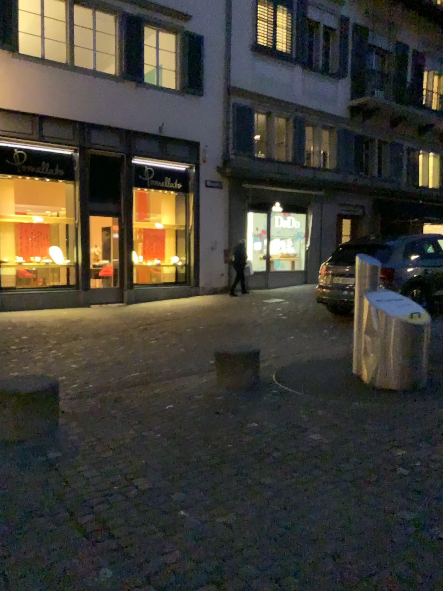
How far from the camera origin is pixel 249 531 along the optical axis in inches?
95.4

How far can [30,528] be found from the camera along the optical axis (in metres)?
2.53

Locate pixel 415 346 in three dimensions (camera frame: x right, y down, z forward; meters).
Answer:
(1.90, 0.56, 4.80)

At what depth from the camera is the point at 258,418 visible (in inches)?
163

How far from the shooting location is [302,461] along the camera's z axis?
3221 millimetres

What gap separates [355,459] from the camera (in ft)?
10.6

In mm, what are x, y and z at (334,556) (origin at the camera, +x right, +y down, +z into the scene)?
(511, 1198, 2205)

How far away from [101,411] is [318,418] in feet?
6.26

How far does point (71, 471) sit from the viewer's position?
320 centimetres

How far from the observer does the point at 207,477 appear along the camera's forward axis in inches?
119

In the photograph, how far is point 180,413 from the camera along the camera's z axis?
4320 mm

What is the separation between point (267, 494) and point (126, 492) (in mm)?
823

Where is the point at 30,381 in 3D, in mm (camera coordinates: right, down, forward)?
(-1601, 772, 4133)

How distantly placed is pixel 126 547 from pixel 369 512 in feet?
4.05

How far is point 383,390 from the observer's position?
4730 millimetres
